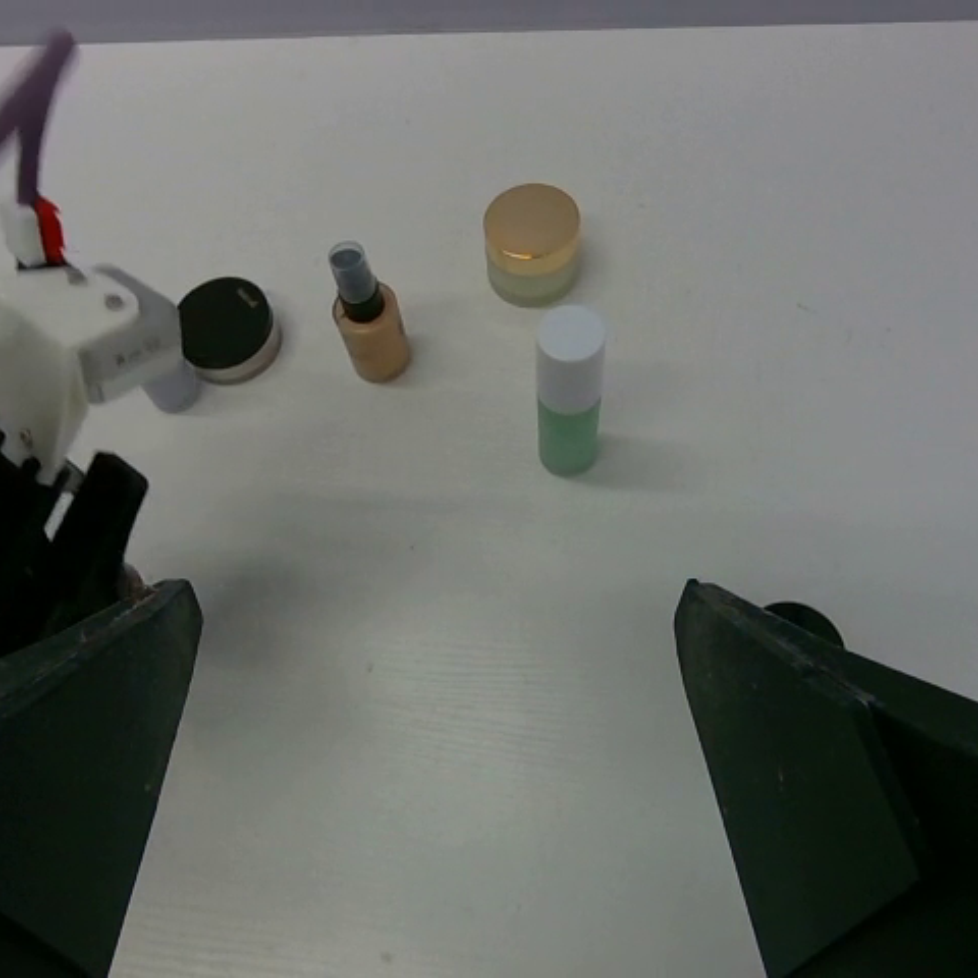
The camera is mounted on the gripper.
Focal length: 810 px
**Question:** If every pixel's y is replaced by the image height minus y, which side of the green-white bottle at pixel (x=571, y=398) does the beige bottle at pixel (x=373, y=331) land on, left or right?
**Answer:** left

**Question:** A sideways reach starts at the green-white bottle at pixel (x=571, y=398) and ends at the beige bottle at pixel (x=373, y=331). Which image direction is that, right or left?
**Answer:** left

**Question:** If this image is rotated 90 degrees clockwise, would the tan compact end up above or below the gripper?
**Answer:** below

**Question:** Cropping slivers off the image's upper edge, which object is lost sooner, the tan compact or the green-white bottle at pixel (x=571, y=398)?
**Answer:** the tan compact

**Question:** Which of the green-white bottle at pixel (x=571, y=398) or the tan compact survives longer if the picture is cropped upward from its bottom?
**Answer:** the tan compact

